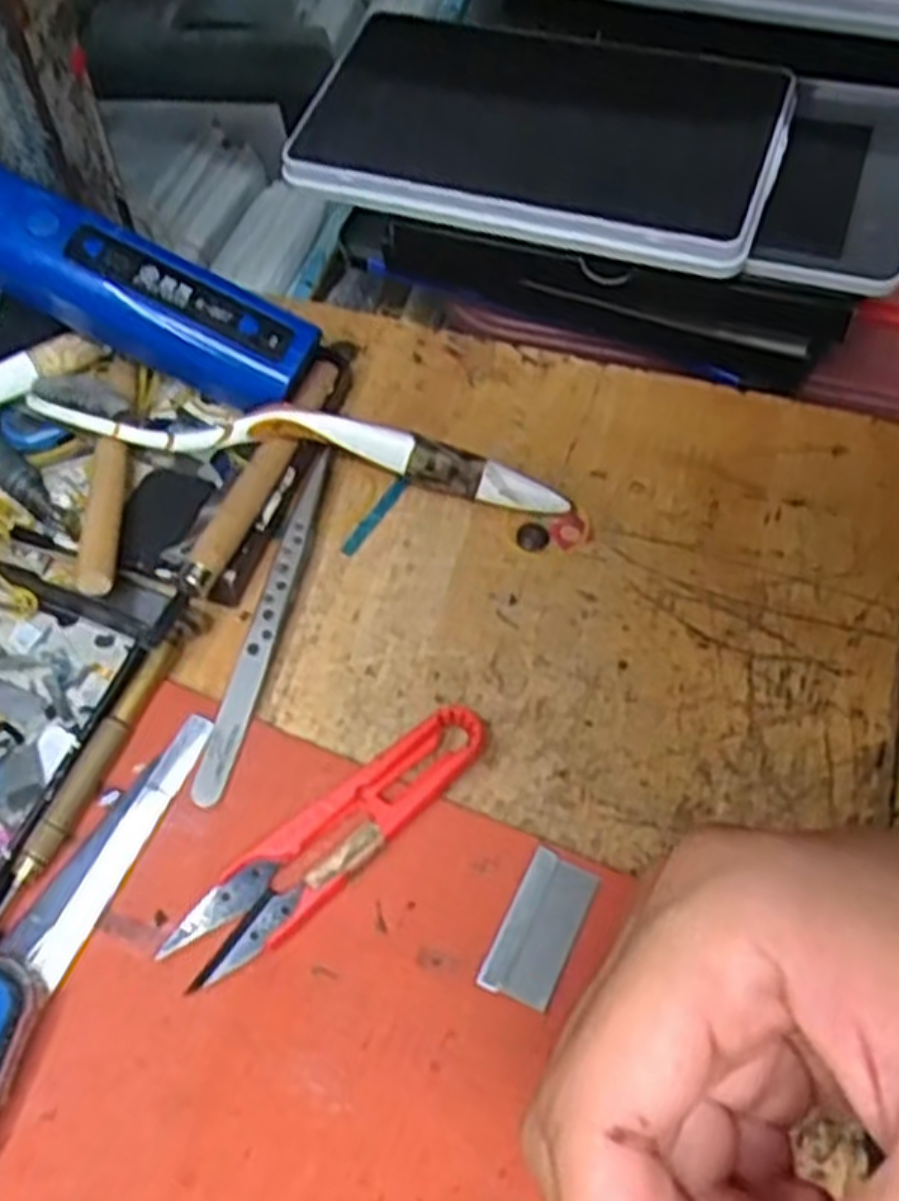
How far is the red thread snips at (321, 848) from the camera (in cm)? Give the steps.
Opposite edges: (188, 987), (486, 726)
True size across the view: about 10.6 cm
Apparent size = sqrt((486 - 188)^2 + (987 - 726)^2) = 396 px
Focal length: about 1100 px
Distance from the camera = focal length * true size / apparent size = 1100 * 10.6 / 396 = 29.4 cm
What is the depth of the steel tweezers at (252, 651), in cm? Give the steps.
Opposite edges: (329, 449), (202, 808)
True size across the view: about 11.6 cm
Apparent size = sqrt((329 - 202)^2 + (808 - 449)^2) = 381 px
Distance from the camera = focal length * true size / apparent size = 1100 * 11.6 / 381 = 33.5 cm
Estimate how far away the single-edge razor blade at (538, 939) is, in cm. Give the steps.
Opposite edges: (571, 861), (509, 999)
True size across the view: about 3.9 cm
Apparent size = sqrt((571 - 509)^2 + (999 - 861)^2) = 151 px
Distance from the camera = focal length * true size / apparent size = 1100 * 3.9 / 151 = 28.4 cm
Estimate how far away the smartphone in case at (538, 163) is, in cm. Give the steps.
Opposite edges: (309, 104), (775, 182)
True size across the view: about 18.2 cm
Apparent size = sqrt((775 - 309)^2 + (182 - 104)^2) = 472 px
Distance from the camera = focal length * true size / apparent size = 1100 * 18.2 / 472 = 42.4 cm
